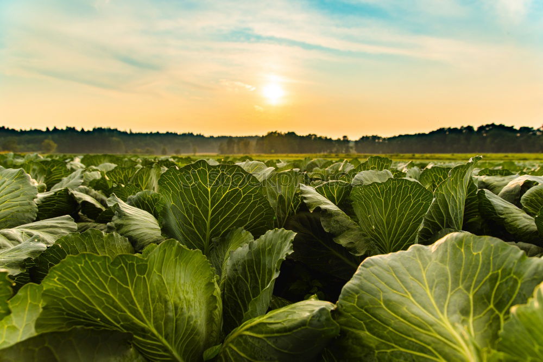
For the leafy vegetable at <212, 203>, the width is 28.0 centimetres.
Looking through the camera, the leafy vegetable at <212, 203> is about 102.3 centimetres away.
